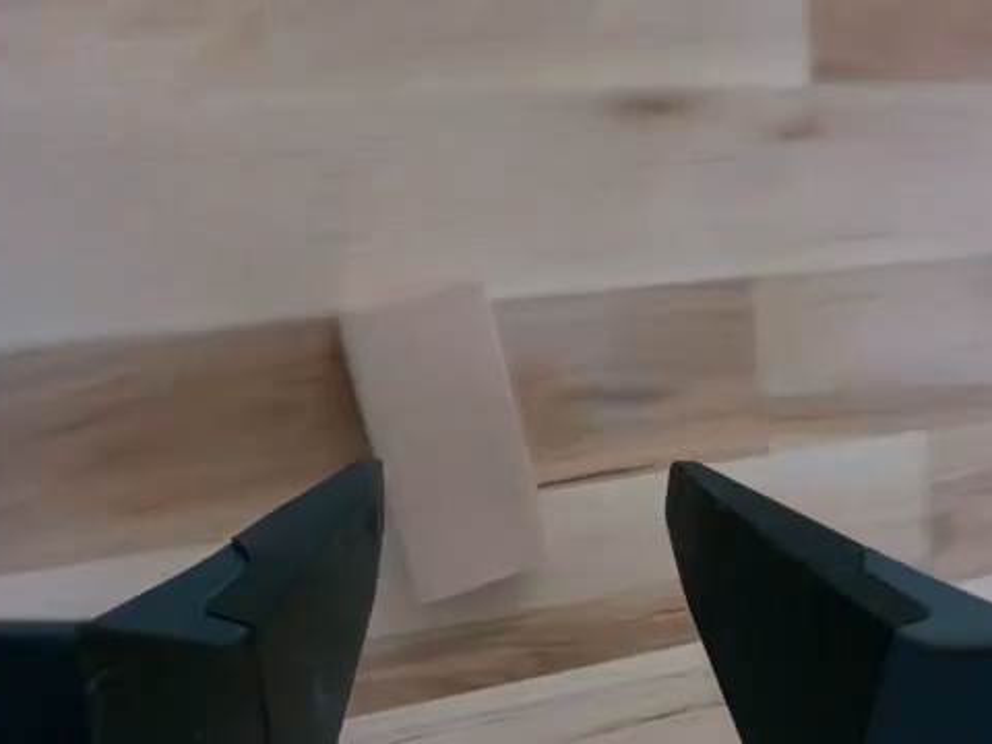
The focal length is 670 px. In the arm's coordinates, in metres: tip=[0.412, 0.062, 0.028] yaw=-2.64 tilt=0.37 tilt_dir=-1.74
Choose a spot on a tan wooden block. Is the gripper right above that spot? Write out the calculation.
Tan wooden block: at (439, 439)
Spot straight below the gripper: (488, 460)
Gap right in the image ≈ -0.010 m
Gap up in the image ≈ 0.005 m
Image right, in the arm's axes = (cos(yaw), sin(yaw)) = (cos(-2.64), sin(-2.64)) = (-0.877, -0.481)
Image up, in the arm's axes = (-sin(yaw), cos(yaw)) = (0.481, -0.877)
Move = gap right × image right + gap up × image up = -0.010 × (-0.877, -0.481) + 0.005 × (0.481, -0.877) = (0.011, 0.000) m
New position = tip + move = (0.412, 0.062) + (0.011, 0.000) = (0.423, 0.062) m
Length of the move = √(0.011² + 0.000²) = 0.011 m
Lined up (within 0.02 m)? 0.011 < 0.02, so yes
